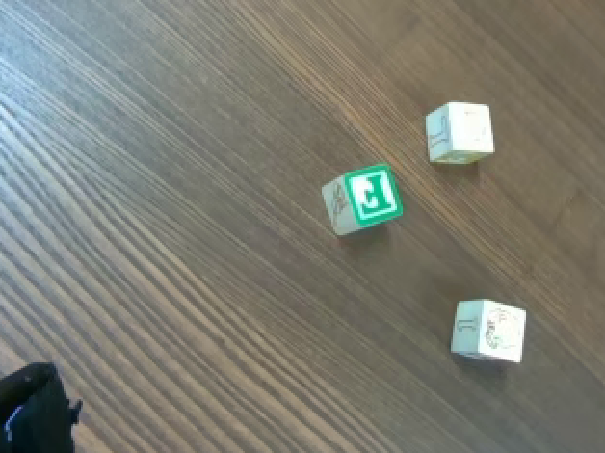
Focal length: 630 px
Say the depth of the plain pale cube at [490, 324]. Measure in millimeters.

Maybe 348 millimeters.

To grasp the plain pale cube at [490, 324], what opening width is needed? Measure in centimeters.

My estimate is 3.8 centimeters.

